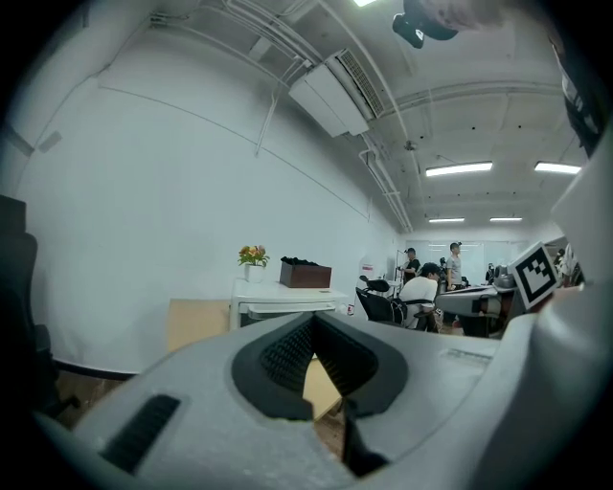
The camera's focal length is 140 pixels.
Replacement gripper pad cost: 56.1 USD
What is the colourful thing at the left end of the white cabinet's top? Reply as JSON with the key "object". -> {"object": "flowers in a white pot"}
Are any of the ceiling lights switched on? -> Yes, they are lit.
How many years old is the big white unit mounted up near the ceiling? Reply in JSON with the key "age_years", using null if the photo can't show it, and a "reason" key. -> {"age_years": null, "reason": "The photo doesn't show how old the unit is."}
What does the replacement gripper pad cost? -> The replacement gripper pad costs 56.1 USD.
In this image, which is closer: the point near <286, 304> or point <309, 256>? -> The closer one is the point near <286, 304>.
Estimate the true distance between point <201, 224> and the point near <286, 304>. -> roughly 0.92 m
